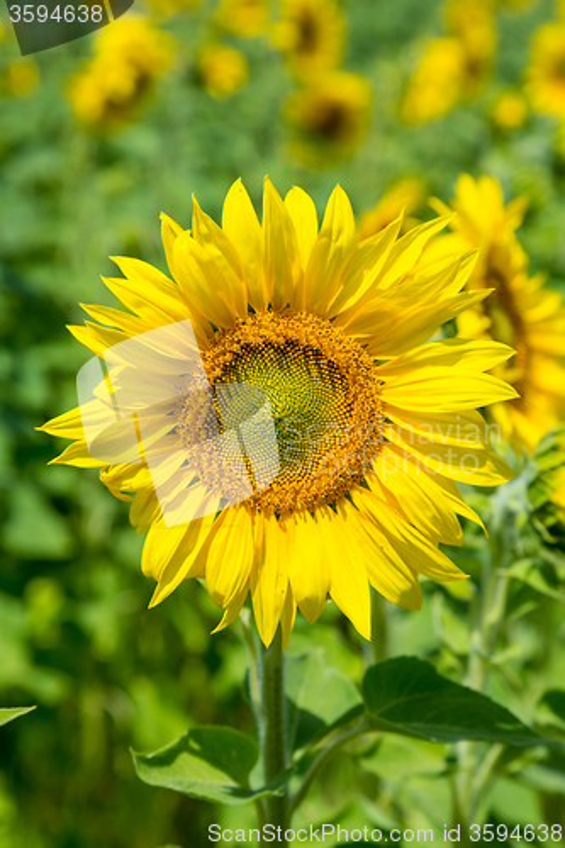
- What does the sunflower located at (316, 411) measure across? In centimeters, please. Digits only.
= 19.8
- What does the sunflower center disc located at (304, 404) measure across? In centimeters, please. Digits only.
= 8.9
- Estimate how far from the lens the sunflower stem located at (486, 652) is. In centimeters, please. Digits only.
= 68.7
